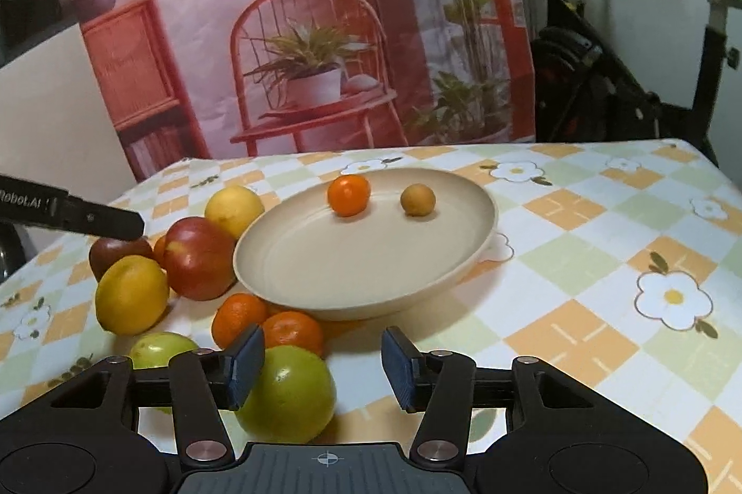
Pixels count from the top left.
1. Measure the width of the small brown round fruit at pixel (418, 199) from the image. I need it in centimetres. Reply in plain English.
Roughly 2.9 cm.
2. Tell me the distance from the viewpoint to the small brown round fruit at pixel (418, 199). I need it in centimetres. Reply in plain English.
Around 30.8 cm.
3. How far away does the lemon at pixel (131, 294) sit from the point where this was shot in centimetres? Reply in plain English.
The lemon at pixel (131, 294) sits about 25.6 cm away.
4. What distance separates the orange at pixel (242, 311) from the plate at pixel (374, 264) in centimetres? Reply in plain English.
Looks like 10.4 cm.
